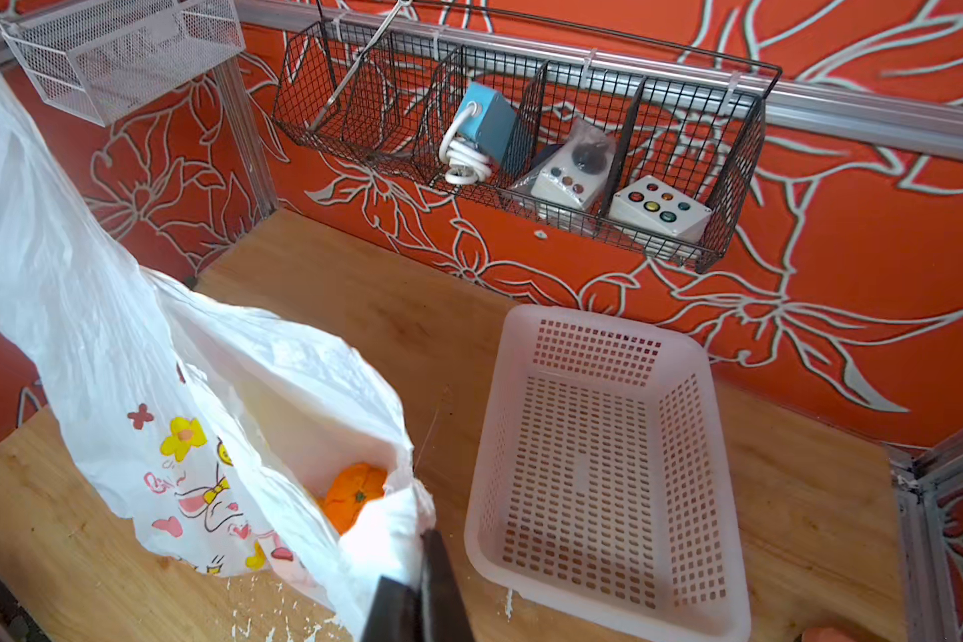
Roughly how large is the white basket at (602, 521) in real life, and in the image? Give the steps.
Actual span ≈ 37.6 cm
Edges: (598, 623), (656, 327)
Span in the image = √((656 - 598)² + (623 - 327)²) = 302 px
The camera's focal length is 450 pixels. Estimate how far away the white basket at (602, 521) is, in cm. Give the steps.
Depth = focal length × actual span / span in the image = 450 × 37.6 / 302 = 56.0 cm
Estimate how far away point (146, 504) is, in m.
0.282
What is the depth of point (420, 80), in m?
0.668
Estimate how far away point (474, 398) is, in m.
0.690
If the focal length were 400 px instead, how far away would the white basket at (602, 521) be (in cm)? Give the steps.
Depth = focal length × actual span / span in the image = 400 × 37.6 / 302 = 49.8 cm
